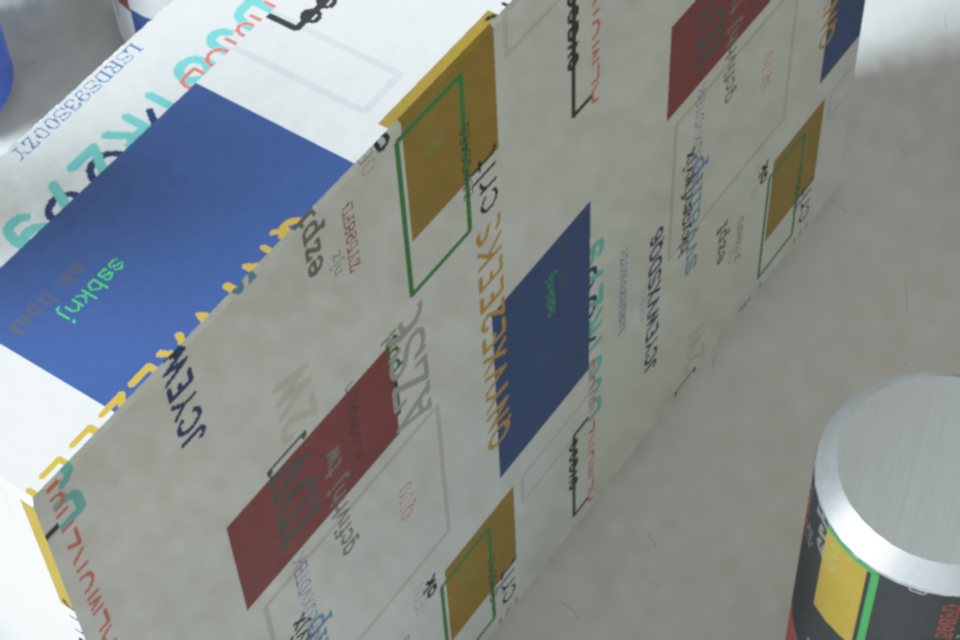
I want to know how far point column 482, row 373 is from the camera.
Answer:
It's roughly 44.7 centimeters from the lens.
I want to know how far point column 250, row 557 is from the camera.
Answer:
It's roughly 38.9 centimeters from the lens.
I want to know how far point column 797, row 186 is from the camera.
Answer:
It's roughly 58.9 centimeters from the lens.
